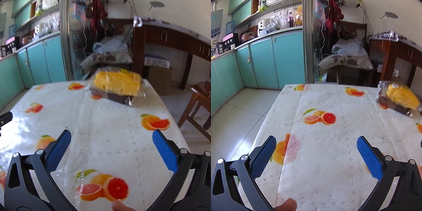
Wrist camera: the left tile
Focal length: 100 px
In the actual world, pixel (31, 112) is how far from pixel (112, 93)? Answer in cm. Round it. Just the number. 26
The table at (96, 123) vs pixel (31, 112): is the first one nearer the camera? yep
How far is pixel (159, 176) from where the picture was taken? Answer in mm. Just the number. 112
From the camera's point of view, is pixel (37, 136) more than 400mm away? nope
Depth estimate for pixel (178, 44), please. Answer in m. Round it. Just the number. 0.36
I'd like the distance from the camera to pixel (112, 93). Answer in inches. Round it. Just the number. 10
